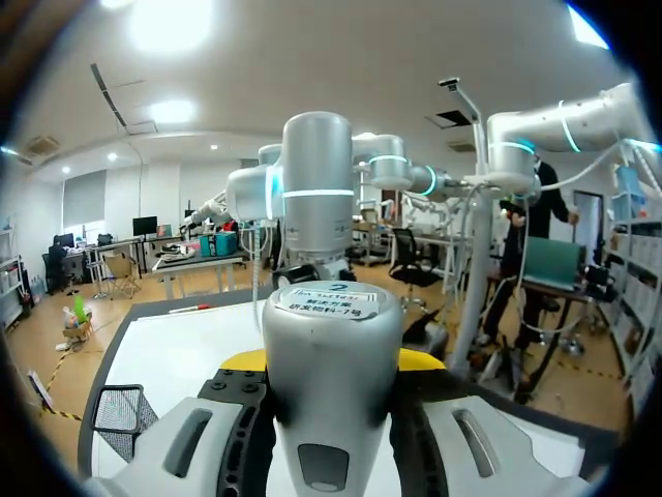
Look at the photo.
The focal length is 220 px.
From the lens, the point at column 511, row 309 is about 2.12 m away.
The straight-line distance between the point at column 335, row 74 and the point at column 302, row 260 is 2.54 m.
Along the camera's viewing axis, the point at column 302, row 260 is 0.30 m out.
In the depth comparison of the point at column 335, row 74 and the point at column 501, row 166, the closer one is the point at column 501, row 166.
The scene depth at the point at column 362, row 156 is 0.68 m.
The camera is separated from the point at column 333, row 99 by 2.43 m.
The point at column 276, row 127 appears at a camera distance of 3.32 m.
